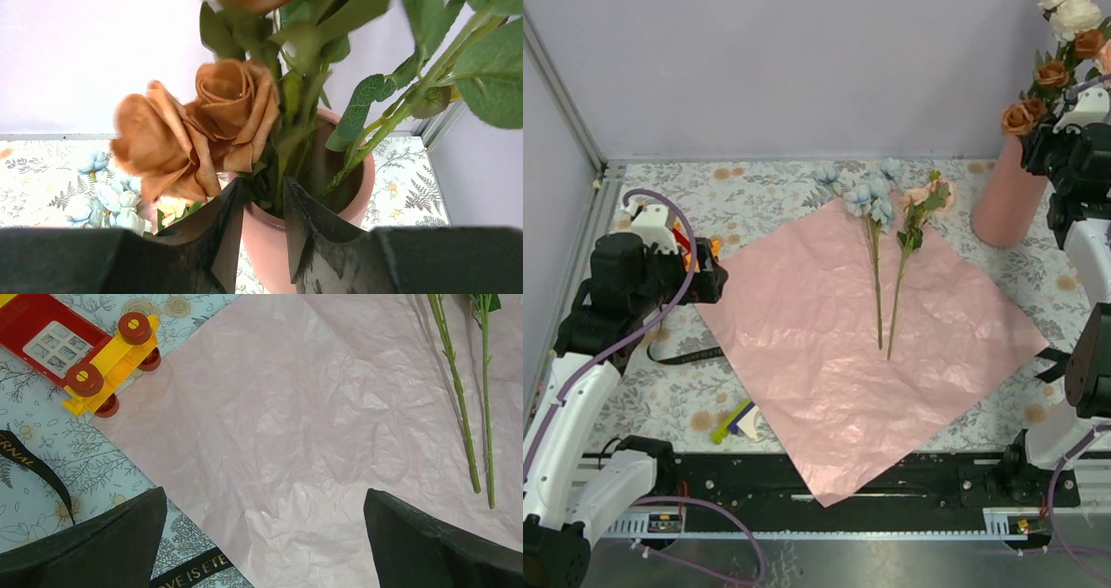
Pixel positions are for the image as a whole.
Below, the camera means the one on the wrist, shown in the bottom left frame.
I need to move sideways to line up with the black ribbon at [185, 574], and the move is 7.7 centimetres left.
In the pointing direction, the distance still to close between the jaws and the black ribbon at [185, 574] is 4.7 centimetres.
